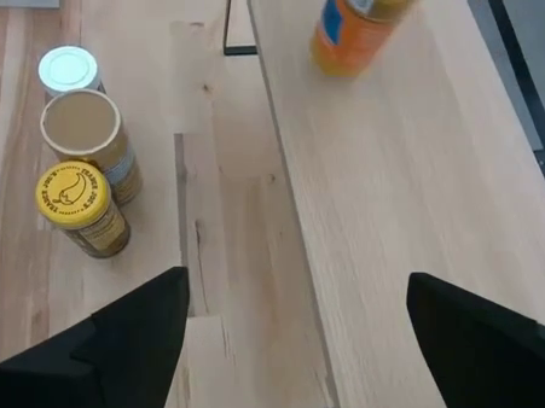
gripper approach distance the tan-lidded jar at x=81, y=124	208 mm.
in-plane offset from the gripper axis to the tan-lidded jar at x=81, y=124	Left 150 mm / up 20 mm.
